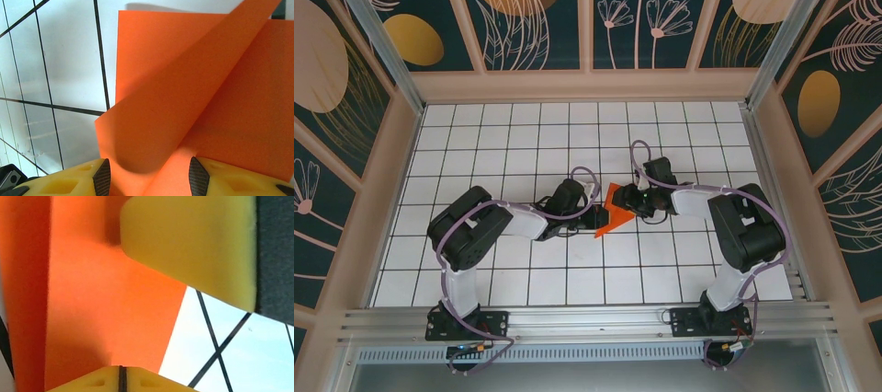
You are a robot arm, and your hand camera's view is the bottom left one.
Input: Q: in the end effector's frame, how should the end effector translate to align with the sheet at 97,292?
A) left 1 cm, up 2 cm
B) left 1 cm, down 2 cm
Output: A
